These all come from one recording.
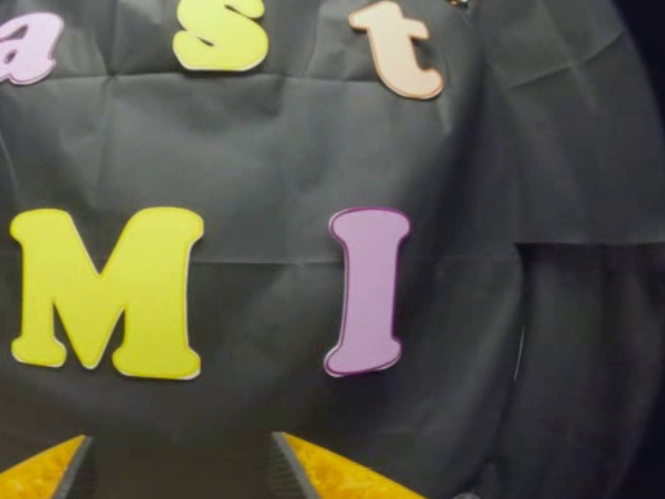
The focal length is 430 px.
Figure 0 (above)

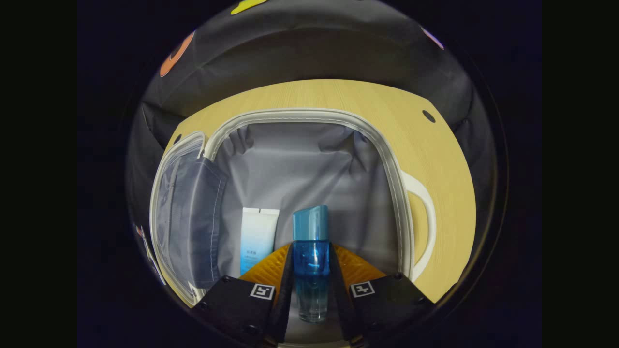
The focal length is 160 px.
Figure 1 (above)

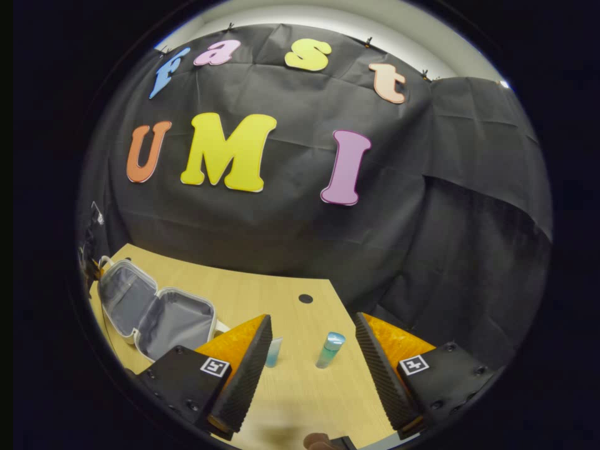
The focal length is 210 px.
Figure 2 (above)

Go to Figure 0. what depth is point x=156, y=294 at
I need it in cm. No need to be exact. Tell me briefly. 64 cm from the camera.
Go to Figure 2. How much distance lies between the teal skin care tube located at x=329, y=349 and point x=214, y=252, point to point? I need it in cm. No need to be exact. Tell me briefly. About 61 cm.
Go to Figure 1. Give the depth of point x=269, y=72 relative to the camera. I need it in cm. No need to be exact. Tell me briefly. Somewhere near 39 cm.
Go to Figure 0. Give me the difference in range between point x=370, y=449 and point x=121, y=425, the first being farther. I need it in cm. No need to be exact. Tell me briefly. Just about 11 cm.
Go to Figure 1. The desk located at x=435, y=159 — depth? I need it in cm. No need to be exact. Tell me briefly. Somewhere near 26 cm.
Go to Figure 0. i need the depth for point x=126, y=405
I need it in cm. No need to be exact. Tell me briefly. Maybe 61 cm.
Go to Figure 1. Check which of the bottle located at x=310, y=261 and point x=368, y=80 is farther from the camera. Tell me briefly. Farther: point x=368, y=80
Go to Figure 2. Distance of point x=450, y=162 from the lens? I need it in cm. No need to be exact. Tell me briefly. Somewhere near 72 cm.
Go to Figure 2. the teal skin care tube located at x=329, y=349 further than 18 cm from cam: Yep
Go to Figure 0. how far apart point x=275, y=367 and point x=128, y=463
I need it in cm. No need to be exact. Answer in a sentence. I'd say 34 cm.
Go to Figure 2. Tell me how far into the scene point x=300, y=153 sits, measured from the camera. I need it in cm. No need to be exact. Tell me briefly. About 71 cm from the camera.
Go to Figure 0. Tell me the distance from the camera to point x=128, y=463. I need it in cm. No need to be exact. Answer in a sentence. Its depth is about 61 cm.
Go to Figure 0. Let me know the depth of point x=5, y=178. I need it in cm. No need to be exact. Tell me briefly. Estimated at 61 cm.
